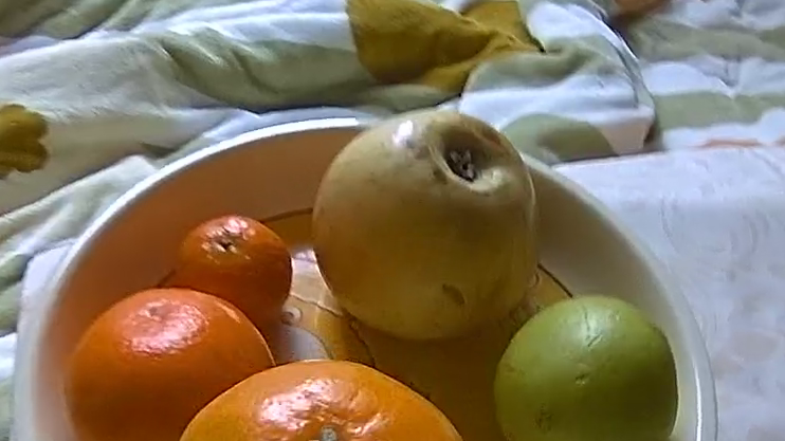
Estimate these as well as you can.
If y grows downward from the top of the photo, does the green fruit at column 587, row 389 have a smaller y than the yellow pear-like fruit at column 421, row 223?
no

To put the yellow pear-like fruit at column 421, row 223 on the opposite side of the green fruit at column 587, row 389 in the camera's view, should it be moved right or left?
right

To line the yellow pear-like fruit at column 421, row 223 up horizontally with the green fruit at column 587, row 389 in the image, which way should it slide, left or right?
right

